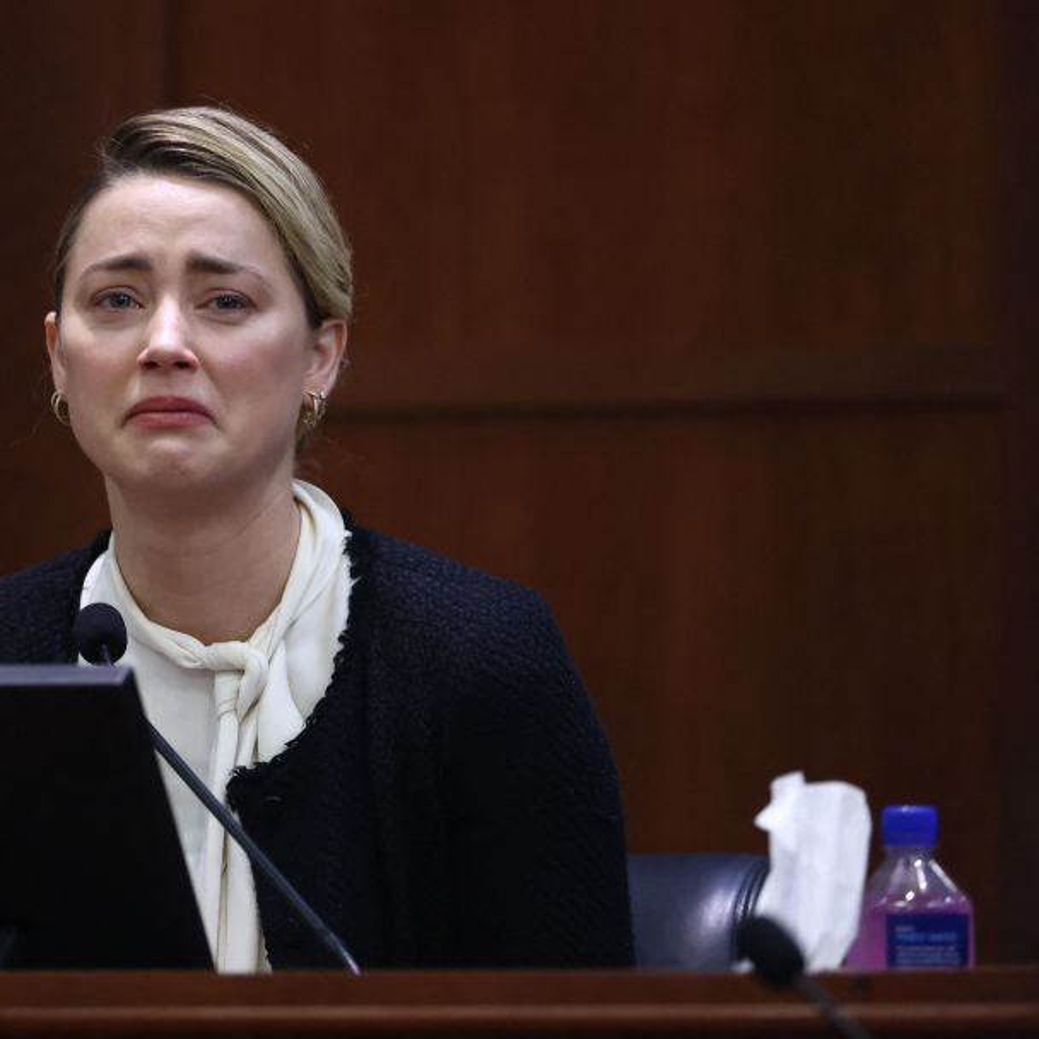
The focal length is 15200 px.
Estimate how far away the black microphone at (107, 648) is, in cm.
807.9
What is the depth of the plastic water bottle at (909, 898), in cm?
857.6
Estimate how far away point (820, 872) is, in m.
8.445
